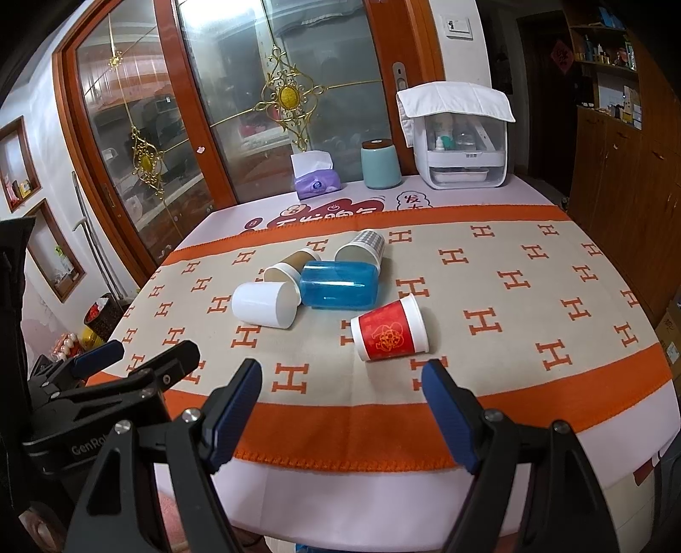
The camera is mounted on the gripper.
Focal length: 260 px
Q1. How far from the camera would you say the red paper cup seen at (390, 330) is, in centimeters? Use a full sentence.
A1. The distance between the lens and the red paper cup seen at (390, 330) is 27 centimeters.

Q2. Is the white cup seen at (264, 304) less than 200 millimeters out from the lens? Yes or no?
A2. No

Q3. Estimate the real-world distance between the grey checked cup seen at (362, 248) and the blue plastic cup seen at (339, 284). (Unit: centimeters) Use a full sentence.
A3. A string stretched from the grey checked cup seen at (362, 248) to the blue plastic cup seen at (339, 284) would measure 6 centimeters.

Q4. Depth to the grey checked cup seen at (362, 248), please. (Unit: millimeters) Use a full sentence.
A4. The distance between the lens and the grey checked cup seen at (362, 248) is 369 millimeters.

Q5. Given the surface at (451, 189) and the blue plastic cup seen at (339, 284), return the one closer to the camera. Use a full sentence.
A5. The nearer to the camera, of the surface at (451, 189) and the blue plastic cup seen at (339, 284), is the blue plastic cup seen at (339, 284).

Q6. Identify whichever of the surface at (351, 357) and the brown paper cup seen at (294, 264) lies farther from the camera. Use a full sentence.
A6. Seen from the camera, of the surface at (351, 357) and the brown paper cup seen at (294, 264) the further one is the brown paper cup seen at (294, 264).

